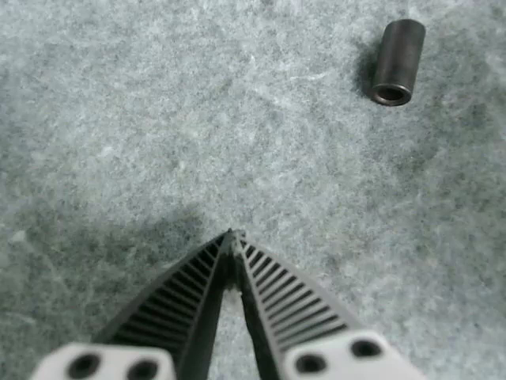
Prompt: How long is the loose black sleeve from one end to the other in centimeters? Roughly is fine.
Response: 4 centimetres

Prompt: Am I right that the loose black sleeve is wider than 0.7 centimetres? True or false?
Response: True

